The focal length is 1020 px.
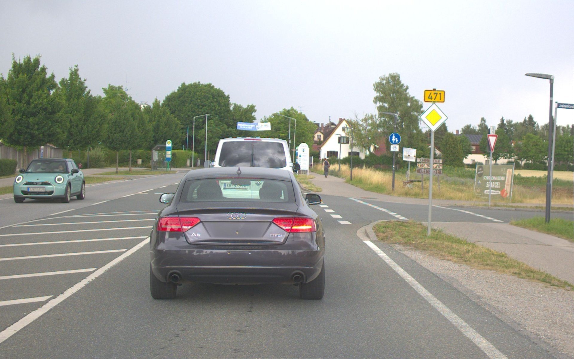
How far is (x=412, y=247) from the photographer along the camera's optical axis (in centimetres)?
1780

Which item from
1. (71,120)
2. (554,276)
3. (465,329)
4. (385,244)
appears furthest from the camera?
(71,120)

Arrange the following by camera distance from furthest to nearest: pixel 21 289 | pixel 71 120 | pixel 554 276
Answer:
pixel 71 120, pixel 554 276, pixel 21 289

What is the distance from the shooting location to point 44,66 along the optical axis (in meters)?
56.3

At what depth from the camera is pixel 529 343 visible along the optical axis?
846cm

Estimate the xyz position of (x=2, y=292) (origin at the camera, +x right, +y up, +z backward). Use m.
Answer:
(-3.15, -1.29, -11.40)

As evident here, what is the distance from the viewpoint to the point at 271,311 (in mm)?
9938

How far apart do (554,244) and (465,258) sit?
655cm

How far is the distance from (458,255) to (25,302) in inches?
321

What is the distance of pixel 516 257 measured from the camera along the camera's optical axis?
18143mm

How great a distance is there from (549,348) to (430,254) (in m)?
8.13

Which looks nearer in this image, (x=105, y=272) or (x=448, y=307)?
(x=448, y=307)

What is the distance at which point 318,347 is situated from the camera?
8.24 meters

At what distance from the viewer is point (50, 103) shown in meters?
55.0

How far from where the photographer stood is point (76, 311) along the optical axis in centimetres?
998

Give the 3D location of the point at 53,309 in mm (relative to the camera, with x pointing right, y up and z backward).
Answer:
(-2303, -1323, -10191)

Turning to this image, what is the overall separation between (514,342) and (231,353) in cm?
238

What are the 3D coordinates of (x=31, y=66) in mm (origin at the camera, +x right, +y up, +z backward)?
(-13915, 5968, -56187)

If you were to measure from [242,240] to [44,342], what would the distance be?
84.3 inches

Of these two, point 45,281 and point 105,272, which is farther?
point 105,272

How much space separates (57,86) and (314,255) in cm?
4901

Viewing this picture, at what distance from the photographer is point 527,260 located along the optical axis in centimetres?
1796

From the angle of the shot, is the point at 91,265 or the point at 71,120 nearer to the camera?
the point at 91,265
